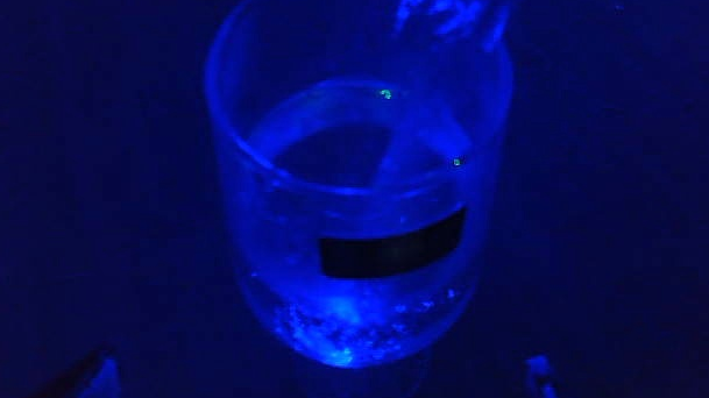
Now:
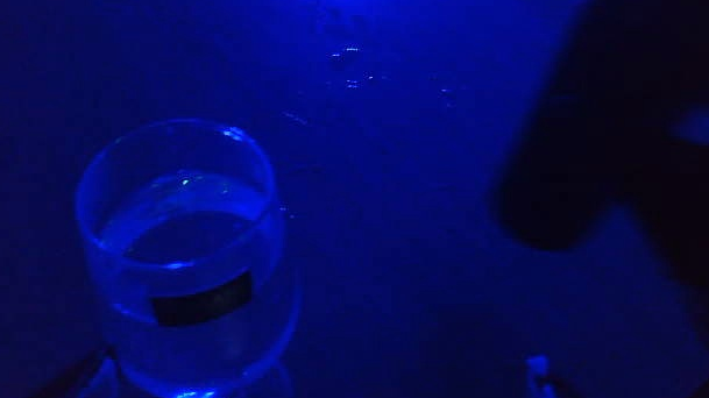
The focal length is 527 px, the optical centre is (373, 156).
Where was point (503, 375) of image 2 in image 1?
[691, 344]
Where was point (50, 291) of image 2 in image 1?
[168, 198]
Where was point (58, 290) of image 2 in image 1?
[176, 197]
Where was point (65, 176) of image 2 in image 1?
[181, 74]
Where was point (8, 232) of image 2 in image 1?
[124, 131]
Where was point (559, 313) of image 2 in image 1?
out of view
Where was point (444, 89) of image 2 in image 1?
out of view
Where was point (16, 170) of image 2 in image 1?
[131, 65]
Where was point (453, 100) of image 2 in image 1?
[625, 0]
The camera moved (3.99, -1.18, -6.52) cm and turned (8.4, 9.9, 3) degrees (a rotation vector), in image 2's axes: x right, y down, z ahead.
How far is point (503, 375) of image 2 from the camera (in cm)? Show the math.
Same point in image 1: (691, 344)
Lens distortion: small
Corrected for the turn = (691, 344) rotated by (-8.4, -9.9, -3) degrees = (603, 401)
Parallax in x = 603 - 503 = 100 px
Pixels from centre = 603 - 373 = 230 px
Depth = (focal length · move right - pixels from centre · move ahead) / parallax = (527 · 3.99 - 230 · (-6.52)) / 100 = (2102.73 - (-1499.6)) / 100 = 3602.33 / 100 = 36.0 cm
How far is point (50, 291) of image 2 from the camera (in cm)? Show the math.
Same point in image 1: (168, 198)
Lens distortion: small
Corrected for the turn = (168, 198) rotated by (-8.4, -9.9, -3) degrees = (52, 300)
Parallax in y = 300 - 291 = 9 px, too small to triangulate
Depth by eye ≈ 36.6 cm
